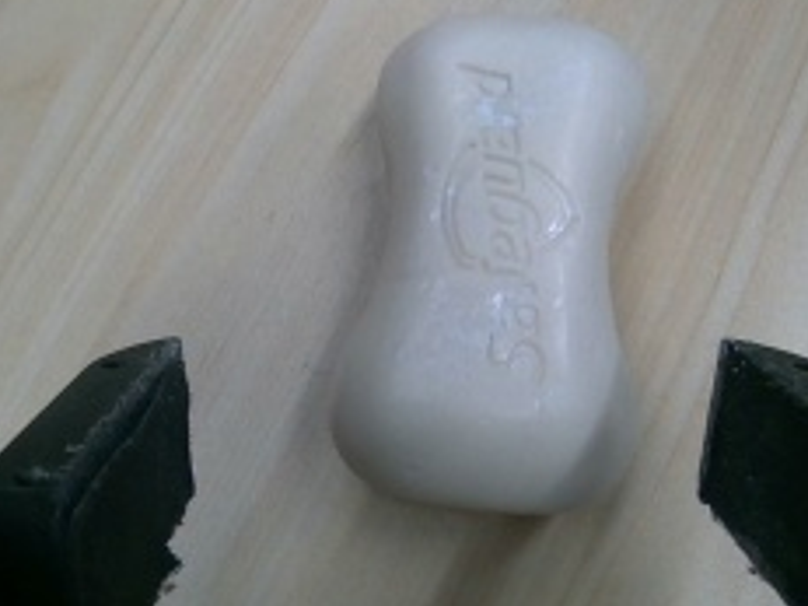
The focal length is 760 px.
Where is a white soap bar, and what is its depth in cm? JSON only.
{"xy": [480, 401], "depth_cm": 11.8}
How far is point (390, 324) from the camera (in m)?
0.12
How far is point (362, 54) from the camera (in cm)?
17.4
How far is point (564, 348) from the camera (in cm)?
12.0
